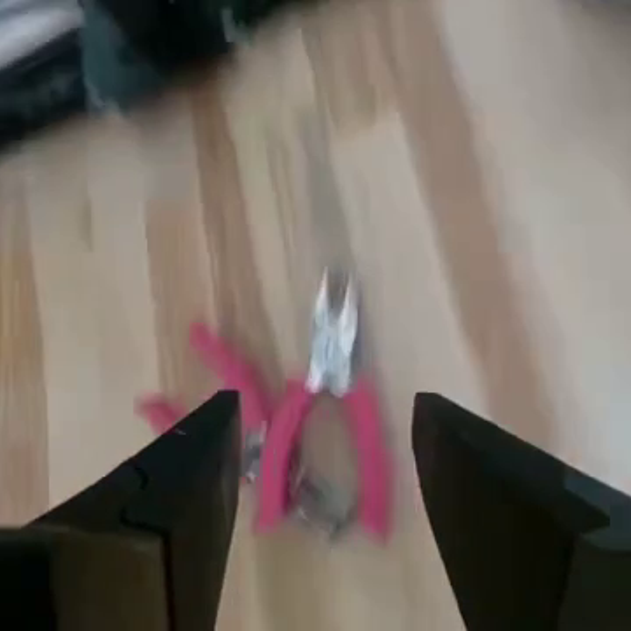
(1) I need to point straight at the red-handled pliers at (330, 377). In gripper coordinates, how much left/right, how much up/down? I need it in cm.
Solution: 1.9 cm to the right; 7.9 cm down
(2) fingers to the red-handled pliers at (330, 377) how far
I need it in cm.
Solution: 19.0 cm
